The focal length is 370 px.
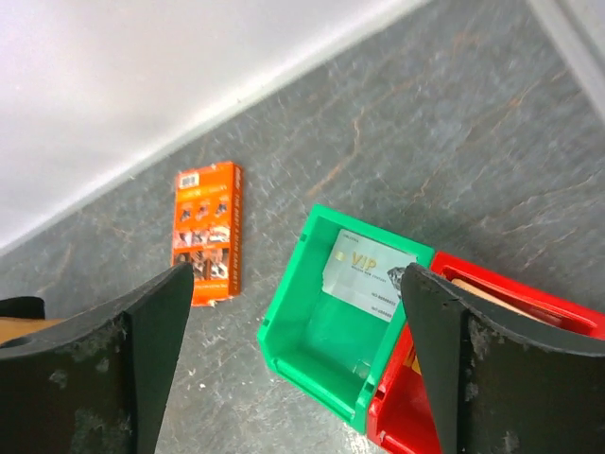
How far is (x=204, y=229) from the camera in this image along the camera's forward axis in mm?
487

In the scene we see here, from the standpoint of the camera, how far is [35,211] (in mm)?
703

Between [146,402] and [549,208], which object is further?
[549,208]

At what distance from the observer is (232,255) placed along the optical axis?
0.466 meters

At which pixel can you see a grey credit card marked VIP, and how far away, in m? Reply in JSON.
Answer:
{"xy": [371, 275], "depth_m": 0.370}

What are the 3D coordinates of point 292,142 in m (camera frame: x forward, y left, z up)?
(0.480, 0.011, 0.111)

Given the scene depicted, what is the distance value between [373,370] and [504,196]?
0.206 meters

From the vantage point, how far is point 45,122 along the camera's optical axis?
51.3 cm

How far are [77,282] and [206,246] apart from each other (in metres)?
0.312

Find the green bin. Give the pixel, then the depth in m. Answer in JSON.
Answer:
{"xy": [317, 355], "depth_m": 0.402}

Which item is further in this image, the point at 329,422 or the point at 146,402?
the point at 329,422

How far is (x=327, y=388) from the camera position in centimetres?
35.2

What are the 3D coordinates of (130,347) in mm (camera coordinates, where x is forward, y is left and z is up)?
(96, 44, -31)

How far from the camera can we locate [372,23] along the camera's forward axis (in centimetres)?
46.1

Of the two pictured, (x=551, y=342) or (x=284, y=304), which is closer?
(x=551, y=342)

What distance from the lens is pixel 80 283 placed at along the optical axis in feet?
2.063

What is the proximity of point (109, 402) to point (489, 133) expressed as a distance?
0.392 meters

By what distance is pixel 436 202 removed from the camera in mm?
380

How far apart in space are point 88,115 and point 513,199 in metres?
0.547
